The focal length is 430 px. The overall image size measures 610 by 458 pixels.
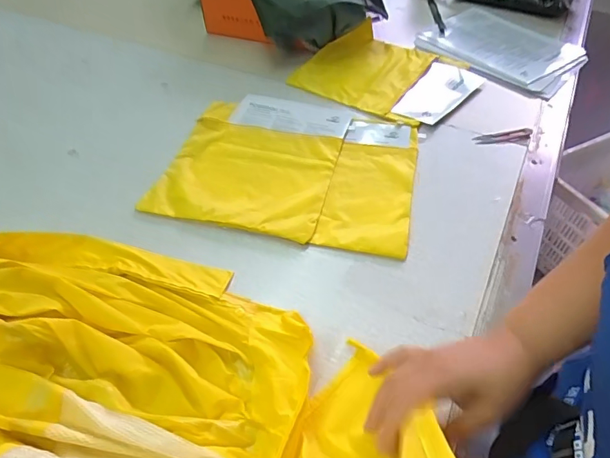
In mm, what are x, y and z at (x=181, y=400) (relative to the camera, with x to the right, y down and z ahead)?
(-128, 177, 447)

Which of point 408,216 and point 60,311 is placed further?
point 408,216

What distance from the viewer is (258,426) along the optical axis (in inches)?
16.86

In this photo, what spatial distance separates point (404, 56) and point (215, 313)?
757 mm

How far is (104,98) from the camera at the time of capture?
961 mm

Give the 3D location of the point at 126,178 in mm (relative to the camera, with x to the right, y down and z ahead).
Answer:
(-433, -122, 1047)

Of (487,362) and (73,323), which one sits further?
(73,323)

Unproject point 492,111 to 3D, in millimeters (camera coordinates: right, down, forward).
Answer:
(361, -226, 832)

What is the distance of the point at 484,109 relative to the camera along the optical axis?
0.839 meters

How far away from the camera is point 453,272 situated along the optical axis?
0.569 metres

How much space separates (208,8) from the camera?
3.113 ft

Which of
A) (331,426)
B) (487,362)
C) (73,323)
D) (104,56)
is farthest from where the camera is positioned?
(104,56)

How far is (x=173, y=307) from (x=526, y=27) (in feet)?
3.795

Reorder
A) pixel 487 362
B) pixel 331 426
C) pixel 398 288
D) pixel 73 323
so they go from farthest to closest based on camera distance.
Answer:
pixel 398 288 > pixel 73 323 > pixel 331 426 > pixel 487 362

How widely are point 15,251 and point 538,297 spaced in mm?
615

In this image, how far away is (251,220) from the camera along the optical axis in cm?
61.2

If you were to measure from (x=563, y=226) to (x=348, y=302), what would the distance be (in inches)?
48.61

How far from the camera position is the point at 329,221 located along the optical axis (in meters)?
0.621

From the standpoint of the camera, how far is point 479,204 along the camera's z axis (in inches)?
26.05

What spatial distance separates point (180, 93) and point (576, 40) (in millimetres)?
1025

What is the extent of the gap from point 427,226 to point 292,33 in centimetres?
54.4

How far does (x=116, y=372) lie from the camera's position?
18.42 inches
